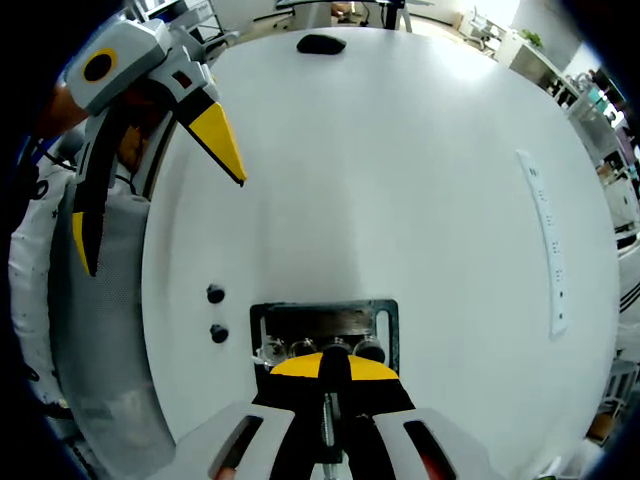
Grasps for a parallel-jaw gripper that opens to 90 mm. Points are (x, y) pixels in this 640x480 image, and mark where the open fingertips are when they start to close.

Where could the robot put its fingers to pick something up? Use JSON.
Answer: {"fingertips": [[213, 313], [226, 352]]}

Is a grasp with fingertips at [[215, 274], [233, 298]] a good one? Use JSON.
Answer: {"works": false, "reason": "slips"}

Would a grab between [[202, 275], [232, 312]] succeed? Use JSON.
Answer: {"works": true}

